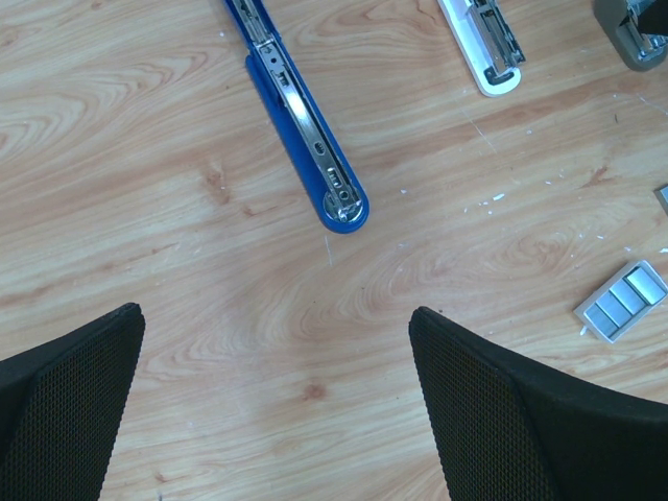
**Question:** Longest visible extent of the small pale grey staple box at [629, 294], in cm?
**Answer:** ~5.9 centimeters

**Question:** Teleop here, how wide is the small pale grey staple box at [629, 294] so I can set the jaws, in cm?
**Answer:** ~3.3 centimeters

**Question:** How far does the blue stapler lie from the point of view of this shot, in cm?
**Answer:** ~31.1 centimeters

